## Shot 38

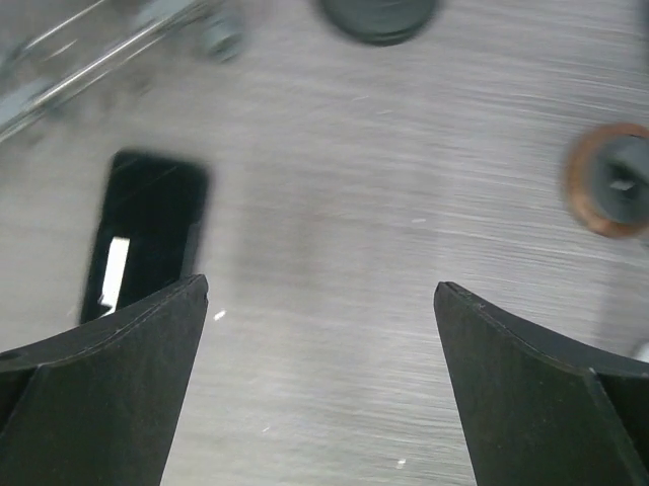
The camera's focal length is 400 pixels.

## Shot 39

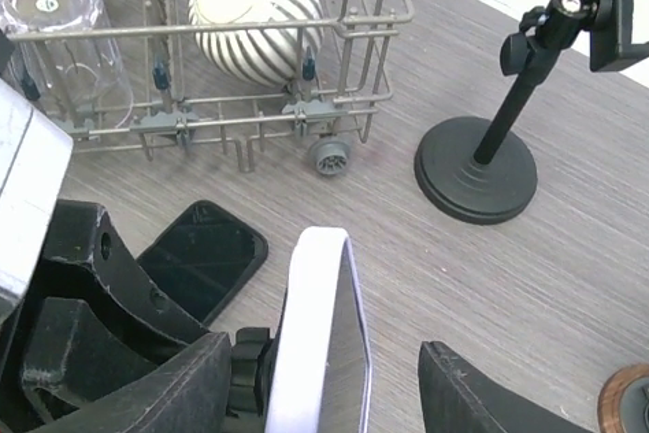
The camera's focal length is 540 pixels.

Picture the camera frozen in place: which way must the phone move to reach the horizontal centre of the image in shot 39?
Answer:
right
